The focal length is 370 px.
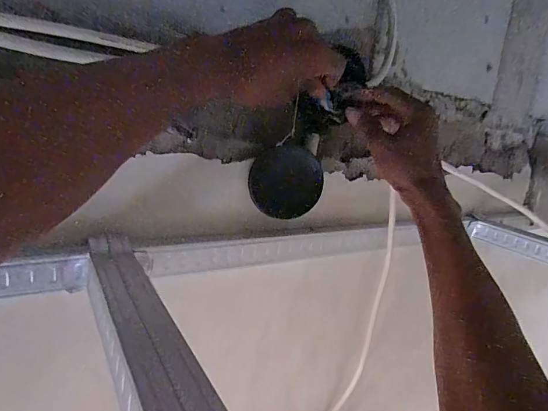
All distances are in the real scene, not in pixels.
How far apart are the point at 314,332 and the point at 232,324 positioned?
0.144 m

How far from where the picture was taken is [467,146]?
2.038ft

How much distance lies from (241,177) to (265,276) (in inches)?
4.70

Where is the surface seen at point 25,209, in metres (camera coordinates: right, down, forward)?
(-0.192, 0.003, 0.292)

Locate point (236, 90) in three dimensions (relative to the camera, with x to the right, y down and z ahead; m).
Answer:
(-0.037, -0.115, 0.373)

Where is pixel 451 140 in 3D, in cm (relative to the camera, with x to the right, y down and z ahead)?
(28.2, -10.3, 59.1)

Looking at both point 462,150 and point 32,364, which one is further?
point 462,150

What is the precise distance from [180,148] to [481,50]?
0.516 m

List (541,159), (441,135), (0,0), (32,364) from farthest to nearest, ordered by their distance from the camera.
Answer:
1. (541,159)
2. (441,135)
3. (32,364)
4. (0,0)

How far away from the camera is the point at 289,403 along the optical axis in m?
0.532

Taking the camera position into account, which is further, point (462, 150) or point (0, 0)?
point (462, 150)

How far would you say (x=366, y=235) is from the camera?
19.47 inches

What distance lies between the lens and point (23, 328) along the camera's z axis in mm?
316

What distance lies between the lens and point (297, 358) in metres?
0.516

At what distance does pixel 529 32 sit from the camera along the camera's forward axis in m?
0.619

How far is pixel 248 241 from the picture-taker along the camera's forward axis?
1.317 feet

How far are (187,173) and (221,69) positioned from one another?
0.106 meters

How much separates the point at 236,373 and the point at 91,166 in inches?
11.58

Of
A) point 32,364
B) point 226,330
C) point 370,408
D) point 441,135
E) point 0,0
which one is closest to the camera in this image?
point 0,0

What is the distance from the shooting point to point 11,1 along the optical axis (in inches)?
10.94

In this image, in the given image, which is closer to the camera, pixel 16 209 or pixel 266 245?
pixel 16 209

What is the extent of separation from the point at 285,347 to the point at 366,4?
1.455 ft

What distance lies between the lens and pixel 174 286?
365 millimetres
